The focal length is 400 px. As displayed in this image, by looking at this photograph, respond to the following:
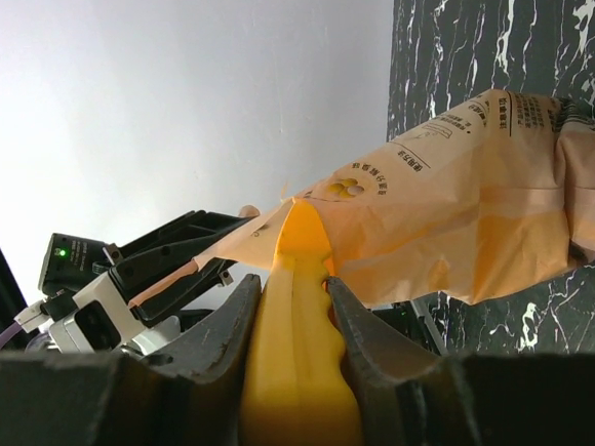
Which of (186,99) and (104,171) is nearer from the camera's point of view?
(186,99)

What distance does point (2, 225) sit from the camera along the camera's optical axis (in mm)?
946

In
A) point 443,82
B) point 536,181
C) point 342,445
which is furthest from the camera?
point 443,82

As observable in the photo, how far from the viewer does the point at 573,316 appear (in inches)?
11.64

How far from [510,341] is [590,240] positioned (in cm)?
19.9

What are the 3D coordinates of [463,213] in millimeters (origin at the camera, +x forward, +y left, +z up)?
(220, -91, 5)

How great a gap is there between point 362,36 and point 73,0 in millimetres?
521

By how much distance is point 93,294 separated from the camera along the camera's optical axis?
0.312m

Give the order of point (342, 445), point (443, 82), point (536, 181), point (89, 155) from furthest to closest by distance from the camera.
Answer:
1. point (89, 155)
2. point (443, 82)
3. point (536, 181)
4. point (342, 445)

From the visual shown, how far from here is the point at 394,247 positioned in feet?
0.691

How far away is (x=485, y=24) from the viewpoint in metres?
0.396

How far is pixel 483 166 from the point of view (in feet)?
0.758

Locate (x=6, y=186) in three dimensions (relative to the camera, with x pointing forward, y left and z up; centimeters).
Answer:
(89.5, 64.9, 8.2)

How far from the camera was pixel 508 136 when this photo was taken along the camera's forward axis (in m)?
0.236

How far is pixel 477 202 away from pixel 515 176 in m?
0.032

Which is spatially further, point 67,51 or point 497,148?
point 67,51

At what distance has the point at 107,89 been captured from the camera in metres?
0.793

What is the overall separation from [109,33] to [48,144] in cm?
27.6

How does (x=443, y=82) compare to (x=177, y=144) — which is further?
(x=177, y=144)

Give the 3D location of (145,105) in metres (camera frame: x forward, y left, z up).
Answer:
(0.810, 0.306, 0.237)

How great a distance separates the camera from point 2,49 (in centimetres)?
75.2

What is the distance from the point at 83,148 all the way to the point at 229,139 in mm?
310
